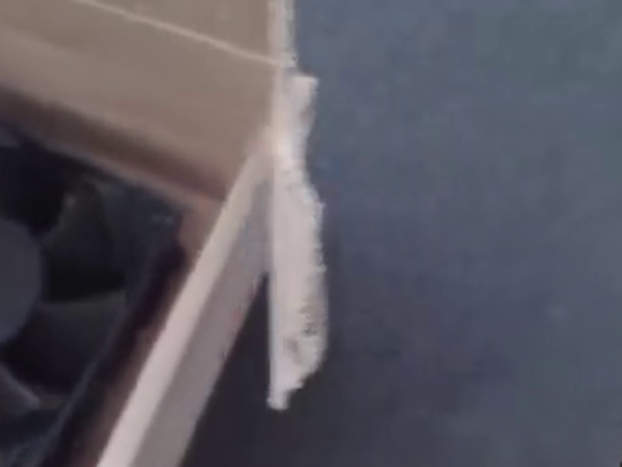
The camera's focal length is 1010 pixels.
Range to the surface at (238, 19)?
Depth: 23.9 centimeters.

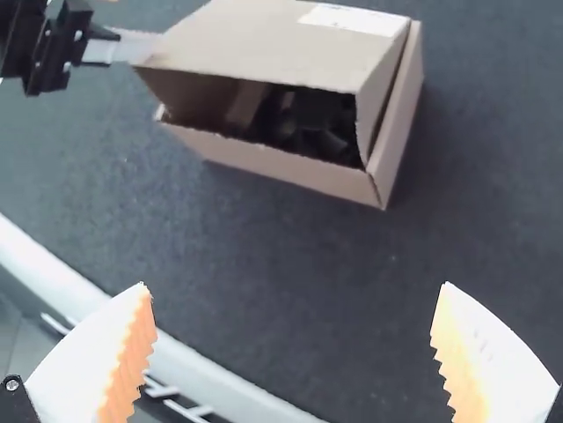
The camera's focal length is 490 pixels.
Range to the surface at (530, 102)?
Depth: 36.4 centimeters.

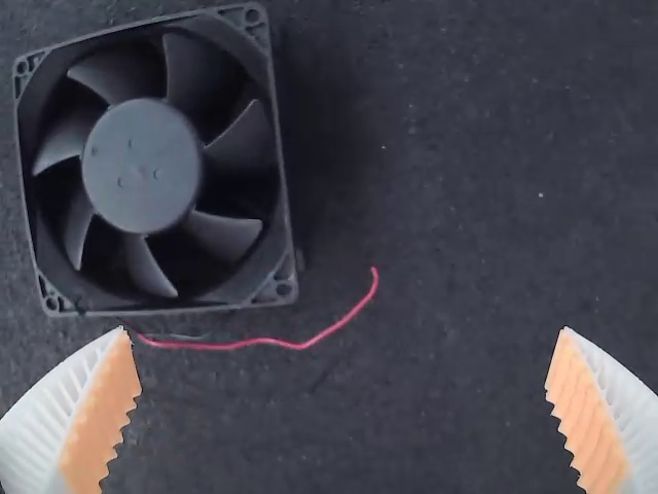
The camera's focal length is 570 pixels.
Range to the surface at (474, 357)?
Depth: 21.0 centimeters.

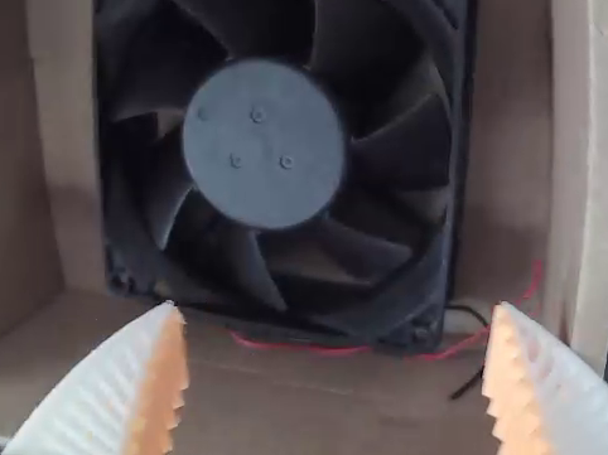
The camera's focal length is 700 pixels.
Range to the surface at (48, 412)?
Depth: 10.8 centimeters.

